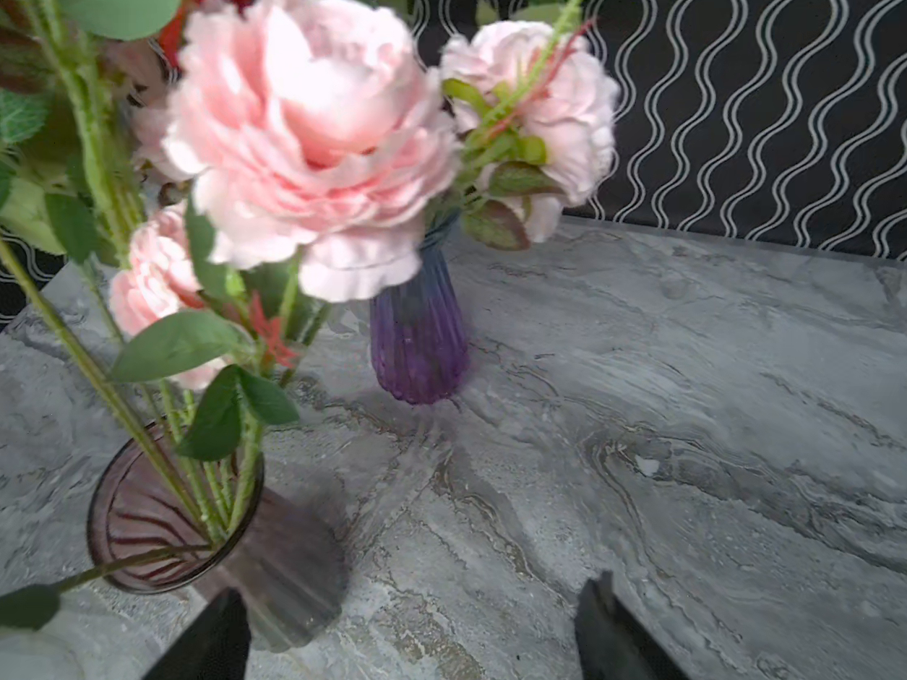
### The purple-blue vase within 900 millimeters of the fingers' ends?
yes

